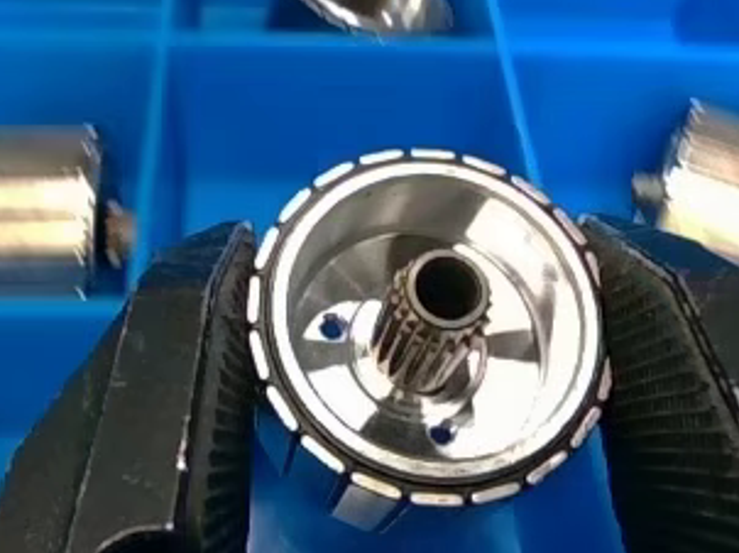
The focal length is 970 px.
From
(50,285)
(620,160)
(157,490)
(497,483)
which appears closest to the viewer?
(157,490)

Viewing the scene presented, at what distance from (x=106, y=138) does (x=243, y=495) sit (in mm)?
82

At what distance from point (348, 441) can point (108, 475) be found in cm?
2.5

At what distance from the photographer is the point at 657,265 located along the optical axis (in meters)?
0.085

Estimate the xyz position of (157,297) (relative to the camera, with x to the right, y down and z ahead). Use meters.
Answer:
(-0.018, 0.002, 0.081)

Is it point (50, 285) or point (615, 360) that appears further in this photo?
point (50, 285)

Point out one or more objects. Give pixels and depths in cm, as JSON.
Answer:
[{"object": "held roller", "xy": [429, 324], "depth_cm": 8.2}]

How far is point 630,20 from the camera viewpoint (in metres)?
0.192

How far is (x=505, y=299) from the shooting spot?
0.094m

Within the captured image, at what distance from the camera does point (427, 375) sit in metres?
0.087

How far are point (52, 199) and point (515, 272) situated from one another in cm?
6.8

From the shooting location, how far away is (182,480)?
6.3cm

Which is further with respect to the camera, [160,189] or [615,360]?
[160,189]

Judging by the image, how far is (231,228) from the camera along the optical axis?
97mm

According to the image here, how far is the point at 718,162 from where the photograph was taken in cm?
14.5

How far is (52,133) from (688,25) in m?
0.123

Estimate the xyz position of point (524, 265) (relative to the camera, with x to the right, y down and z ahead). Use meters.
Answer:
(0.015, -0.001, 0.095)

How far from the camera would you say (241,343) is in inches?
3.38
